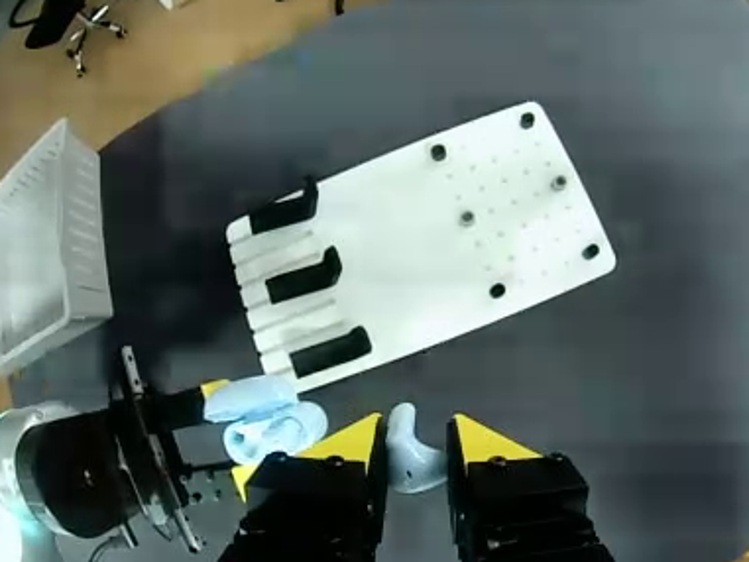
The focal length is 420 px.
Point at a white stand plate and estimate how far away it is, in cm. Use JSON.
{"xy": [464, 226], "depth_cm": 32.3}
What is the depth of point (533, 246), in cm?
31.6
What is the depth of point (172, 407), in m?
0.19
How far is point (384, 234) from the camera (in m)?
0.33
